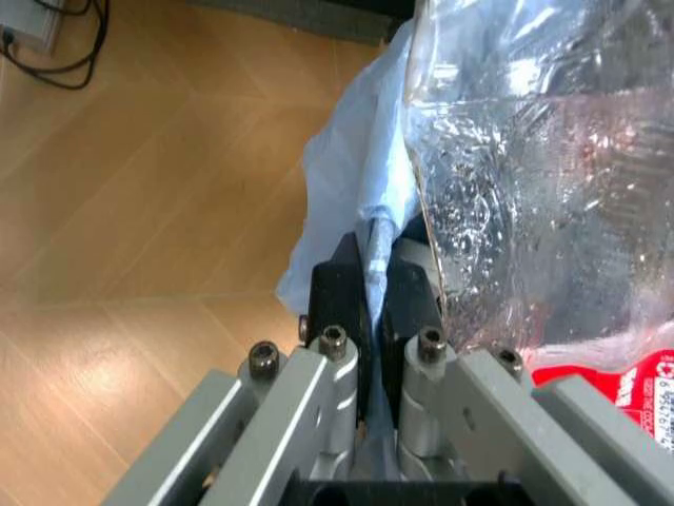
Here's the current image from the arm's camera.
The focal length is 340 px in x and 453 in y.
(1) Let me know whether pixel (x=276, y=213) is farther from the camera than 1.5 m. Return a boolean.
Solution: false
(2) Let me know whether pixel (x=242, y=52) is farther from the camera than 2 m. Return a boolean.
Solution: false
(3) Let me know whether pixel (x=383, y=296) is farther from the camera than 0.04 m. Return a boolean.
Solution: true
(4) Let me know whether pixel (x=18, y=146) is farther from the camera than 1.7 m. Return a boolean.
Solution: false
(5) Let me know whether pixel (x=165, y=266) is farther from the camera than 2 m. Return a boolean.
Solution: false
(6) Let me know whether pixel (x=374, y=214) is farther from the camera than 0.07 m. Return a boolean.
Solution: true
